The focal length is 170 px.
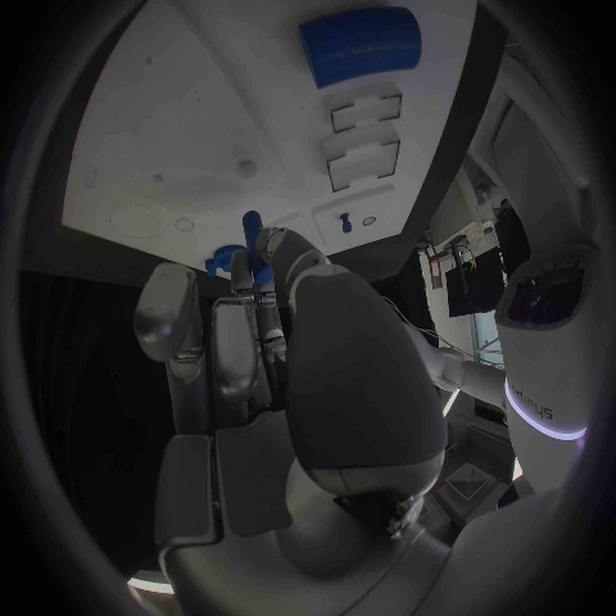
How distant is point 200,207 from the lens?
14.1 centimetres

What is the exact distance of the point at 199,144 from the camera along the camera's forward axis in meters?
0.088

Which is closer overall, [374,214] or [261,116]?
[261,116]

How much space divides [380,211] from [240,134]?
208mm

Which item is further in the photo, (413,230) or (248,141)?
(413,230)

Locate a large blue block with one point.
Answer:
(359,48)

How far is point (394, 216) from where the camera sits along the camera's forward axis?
0.249 m

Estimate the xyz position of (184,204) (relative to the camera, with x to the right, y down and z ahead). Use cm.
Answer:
(-11.4, -7.8, 12.9)

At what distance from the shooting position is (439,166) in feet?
0.488

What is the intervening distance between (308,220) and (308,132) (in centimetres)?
11.6

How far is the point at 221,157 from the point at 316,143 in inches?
3.09

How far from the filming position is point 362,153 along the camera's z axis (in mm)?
122

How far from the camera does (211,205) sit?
146 millimetres

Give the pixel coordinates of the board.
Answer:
(167,117)

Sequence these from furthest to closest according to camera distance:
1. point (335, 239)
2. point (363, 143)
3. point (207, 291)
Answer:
point (207, 291) > point (335, 239) > point (363, 143)

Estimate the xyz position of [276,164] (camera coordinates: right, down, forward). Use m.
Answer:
(-0.024, -0.098, 0.129)

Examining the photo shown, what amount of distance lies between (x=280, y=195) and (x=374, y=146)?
4.13 inches

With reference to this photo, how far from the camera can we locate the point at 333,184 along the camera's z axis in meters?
0.148

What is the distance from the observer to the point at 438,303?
2385mm
